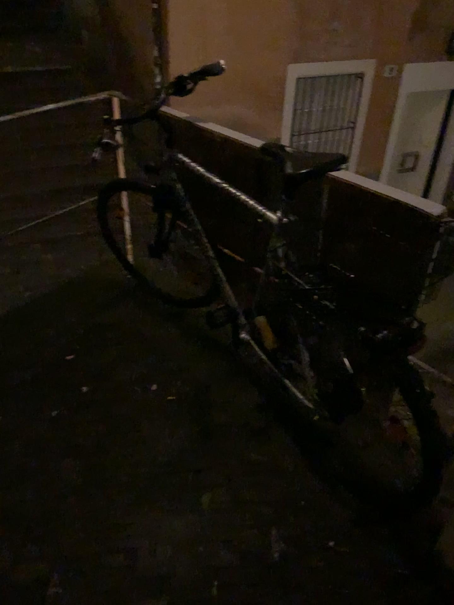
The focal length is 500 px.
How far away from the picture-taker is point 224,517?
5.06ft

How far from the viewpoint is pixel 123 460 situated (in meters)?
1.71

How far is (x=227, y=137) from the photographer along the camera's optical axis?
6.11ft

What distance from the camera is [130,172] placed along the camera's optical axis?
205 centimetres

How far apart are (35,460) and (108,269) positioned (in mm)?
1250

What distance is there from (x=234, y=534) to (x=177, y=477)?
0.27 metres

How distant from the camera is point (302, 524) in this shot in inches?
60.3

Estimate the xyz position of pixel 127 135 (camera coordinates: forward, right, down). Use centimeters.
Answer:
(192, -38, -62)

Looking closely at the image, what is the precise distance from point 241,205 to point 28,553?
1.36 metres

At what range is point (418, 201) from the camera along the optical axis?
135 cm

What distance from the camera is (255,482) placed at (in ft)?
5.41

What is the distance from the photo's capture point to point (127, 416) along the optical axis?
1.87 metres

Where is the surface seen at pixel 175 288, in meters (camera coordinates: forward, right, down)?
(2.44, -0.25, -0.04)

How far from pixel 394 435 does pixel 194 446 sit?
69cm

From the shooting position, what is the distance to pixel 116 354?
2.16 meters

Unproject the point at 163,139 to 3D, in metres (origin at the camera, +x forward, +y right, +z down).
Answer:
(1.78, -0.22, -0.56)
